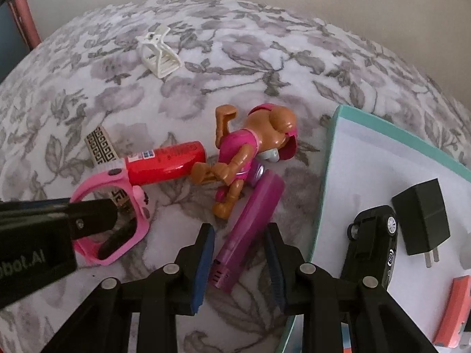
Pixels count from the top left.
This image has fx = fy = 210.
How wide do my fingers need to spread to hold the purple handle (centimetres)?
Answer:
~1.7 centimetres
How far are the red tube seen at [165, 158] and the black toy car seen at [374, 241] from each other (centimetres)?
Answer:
~13.3 centimetres
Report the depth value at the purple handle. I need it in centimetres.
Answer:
~11.7 centimetres
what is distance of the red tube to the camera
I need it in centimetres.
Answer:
~12.1 centimetres
